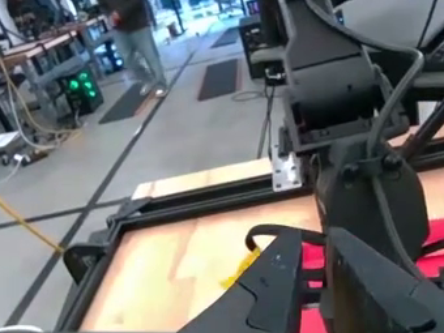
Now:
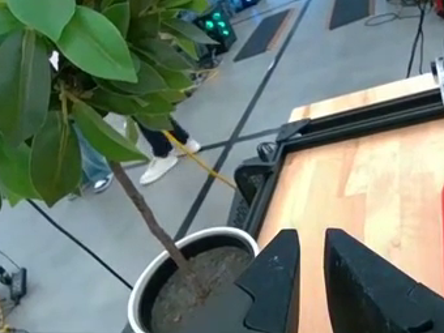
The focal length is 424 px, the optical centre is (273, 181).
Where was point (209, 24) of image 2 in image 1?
[74, 84]
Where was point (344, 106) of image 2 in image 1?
[187, 185]
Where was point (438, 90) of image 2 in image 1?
[270, 176]
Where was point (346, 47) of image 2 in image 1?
[213, 119]
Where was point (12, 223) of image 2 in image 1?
out of view
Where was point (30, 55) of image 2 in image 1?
out of view
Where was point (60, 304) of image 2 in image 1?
out of view
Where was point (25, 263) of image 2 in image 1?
out of view
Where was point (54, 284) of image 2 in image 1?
out of view
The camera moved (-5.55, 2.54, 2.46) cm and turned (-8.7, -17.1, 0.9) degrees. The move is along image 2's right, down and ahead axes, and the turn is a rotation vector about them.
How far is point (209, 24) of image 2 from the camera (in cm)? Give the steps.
Same point in image 1: (74, 84)
Lens distortion: small
Without the rotation = (74, 84) rotated by (8.7, 17.1, -0.9) degrees = (206, 27)
Parallax in x = 206 − 209 = -3 px, too small to triangulate
Estimated depth ≈ 497.0 cm
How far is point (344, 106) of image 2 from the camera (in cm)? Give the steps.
Same point in image 1: (187, 185)
Lens distortion: small
Without the rotation = (187, 185) rotated by (8.7, 17.1, -0.9) degrees = (314, 121)
Parallax in x = 314 − 344 = -30 px
Pixels from centre = 314 − 273 = 41 px
Depth = (focal length × move right − pixels from centre × move ahead) ÷ parallax = (424 × (-5.55) − 41 × 2.46) ÷ (-30) = (-2353.2 − 100.86) ÷ (-30) = -2454.06 ÷ (-30) = 81.8 cm
